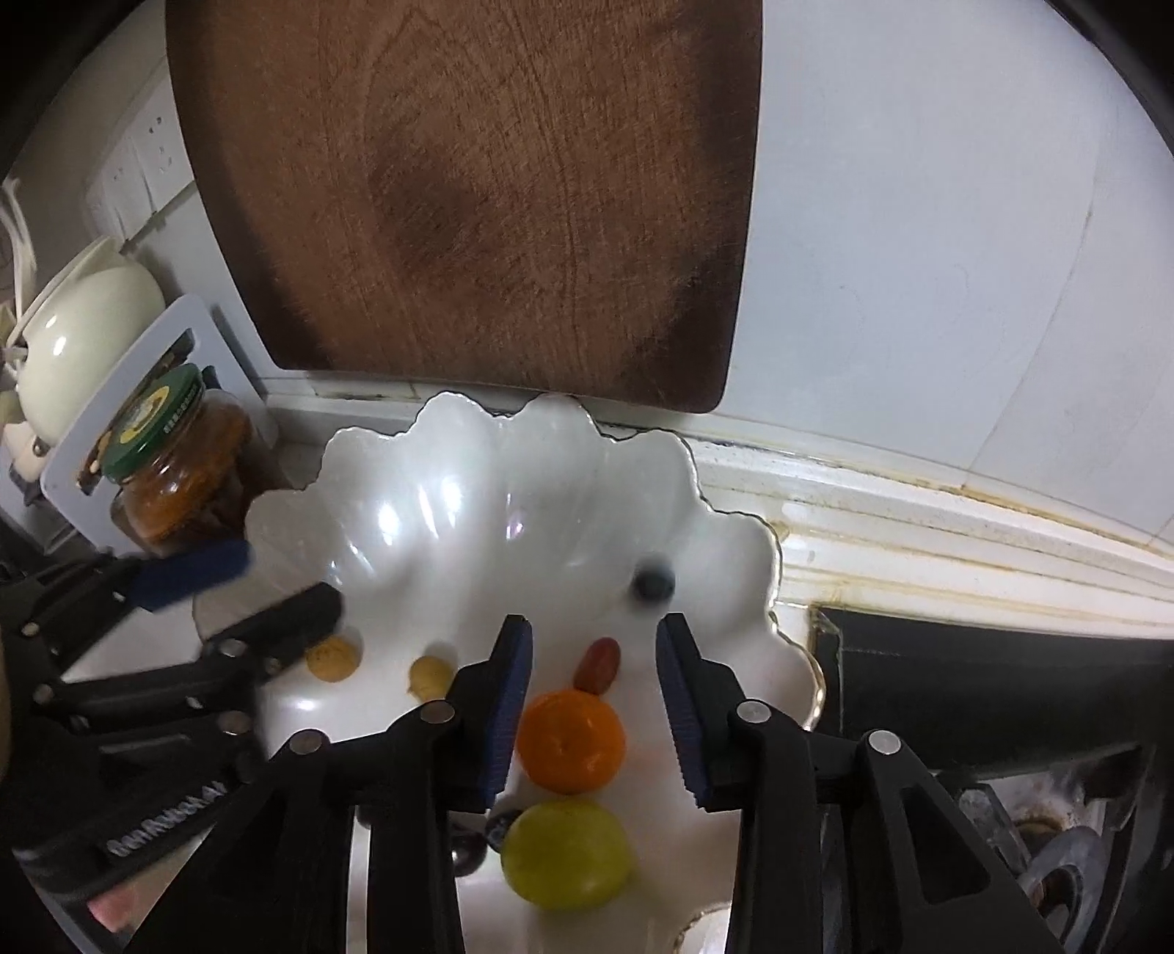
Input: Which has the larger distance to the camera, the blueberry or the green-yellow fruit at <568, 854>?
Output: the blueberry
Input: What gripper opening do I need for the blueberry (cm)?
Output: 2.2 cm
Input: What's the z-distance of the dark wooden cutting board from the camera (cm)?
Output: 12.4 cm
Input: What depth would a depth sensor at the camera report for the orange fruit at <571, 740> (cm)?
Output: 15.4 cm
